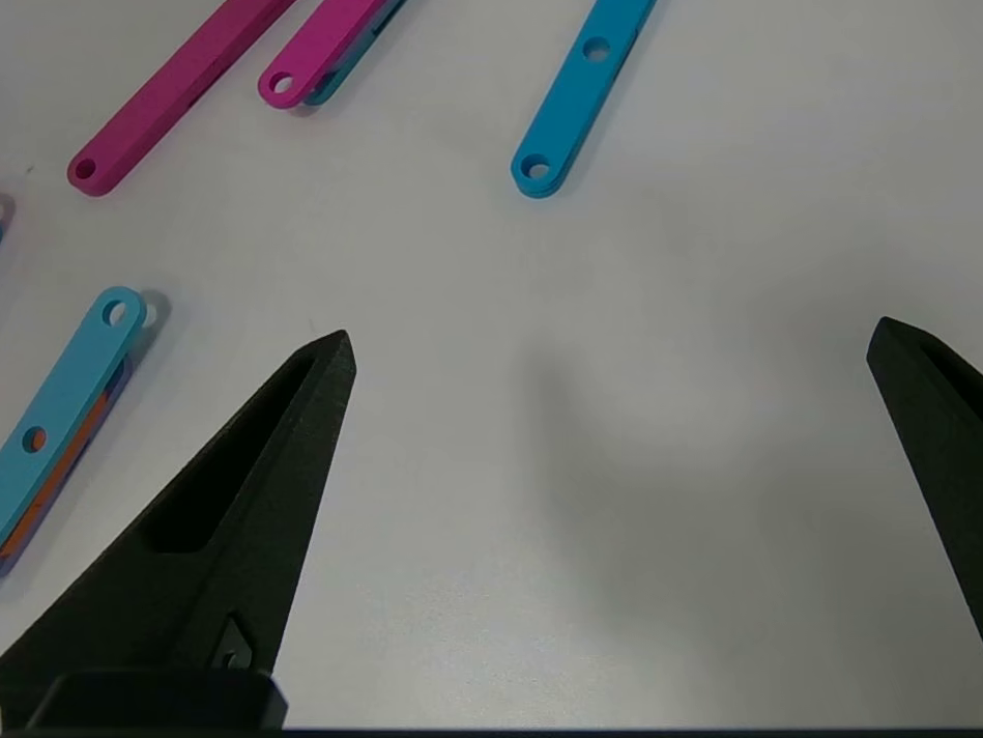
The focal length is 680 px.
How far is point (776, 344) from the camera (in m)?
0.208
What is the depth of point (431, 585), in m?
0.204
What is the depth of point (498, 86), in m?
0.249
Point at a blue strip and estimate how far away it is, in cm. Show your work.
Position in the image: (580, 88)
Endpoints: (557, 75), (604, 100)
Span in pixels = √((604 - 557)² + (100 - 75)²) = 53 px
Real span ≈ 1.9 cm
Depth = focal length × real span / span in pixels = 680 × 1.9 / 53 = 24.4 cm
